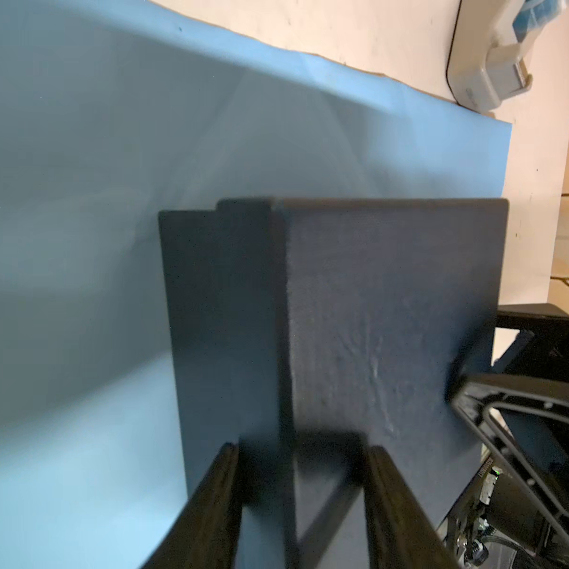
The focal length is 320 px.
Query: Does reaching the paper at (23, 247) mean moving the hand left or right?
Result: Confirmed: left.
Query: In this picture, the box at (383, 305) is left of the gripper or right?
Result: Right!
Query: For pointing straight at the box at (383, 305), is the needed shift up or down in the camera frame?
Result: The gripper should go up.
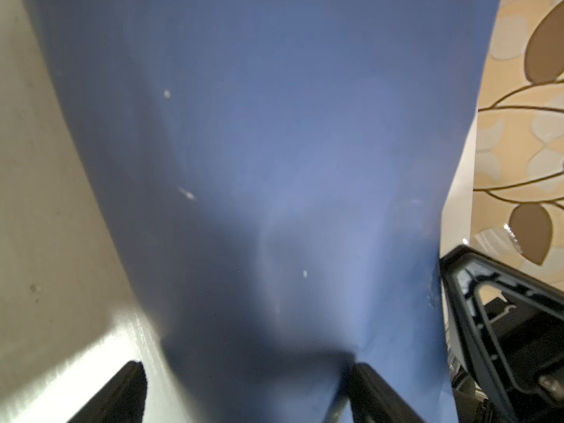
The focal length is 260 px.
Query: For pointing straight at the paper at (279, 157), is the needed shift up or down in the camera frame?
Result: The gripper should go up.
